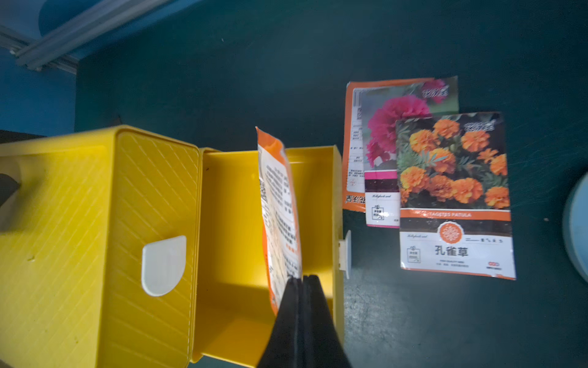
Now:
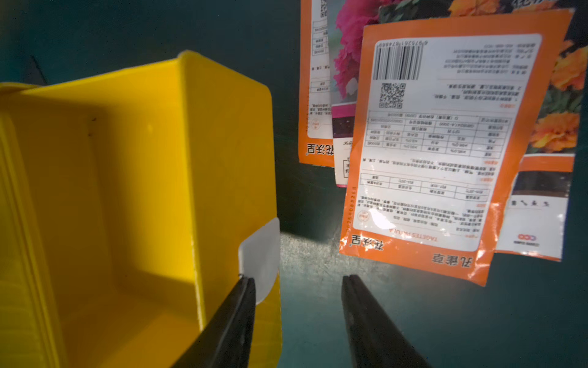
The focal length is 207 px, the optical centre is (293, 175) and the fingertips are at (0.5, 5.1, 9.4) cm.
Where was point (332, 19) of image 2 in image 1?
[365, 122]
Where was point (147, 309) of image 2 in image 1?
[226, 315]
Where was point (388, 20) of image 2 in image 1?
[400, 127]
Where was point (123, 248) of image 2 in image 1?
[209, 265]
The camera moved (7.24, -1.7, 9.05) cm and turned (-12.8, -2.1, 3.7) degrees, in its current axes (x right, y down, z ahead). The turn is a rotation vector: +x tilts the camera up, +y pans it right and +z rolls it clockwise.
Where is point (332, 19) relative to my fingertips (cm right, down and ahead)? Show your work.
In image 1: (365, 122)
Lens distortion: small
With the camera's turn undone = (365, 122) rotated by (12.8, 2.1, -3.7) degrees = (375, 62)
Parallax in x = 375 − 332 = 43 px
Pixels from centre = 375 − 293 = 82 px
Depth = (focal length × move right − pixels from centre × move ahead) / parallax = (207 × 7.24 − 82 × 9.05) / 43 = (1498.68 − 742.1) / 43 = 756.58 / 43 = 17.6 cm
Right of the camera ≈ 3.3 cm
Down from the camera ≈ -12.4 cm
From the fingertips = (right, down, depth) − fingertips = (3.3, -12.4, 17.6) − (0.5, 5.1, 9.4) = (2.8, -17.5, 8.2) cm
Between the fingers? no
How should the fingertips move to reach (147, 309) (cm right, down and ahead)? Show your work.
In image 1: (226, 315)
Lens distortion: small
With the camera's turn undone = (226, 315) rotated by (12.8, 2.1, -3.7) degrees = (248, 258)
Parallax in x = 248 − 147 = 101 px
Pixels from centre = 248 − 293 = -45 px
Depth = (focal length × move right − pixels from centre × move ahead) / parallax = (207 × 7.24 − (-45) × 9.05) / 101 = (1498.68 − (-407.25)) / 101 = 1905.93 / 101 = 18.9 cm
Right of the camera ≈ -13.4 cm
Down from the camera ≈ 11.4 cm
From the fingertips = (right, down, depth) − fingertips = (-13.4, 11.4, 18.9) − (0.5, 5.1, 9.4) = (-13.9, 6.3, 9.5) cm
Between the fingers? no
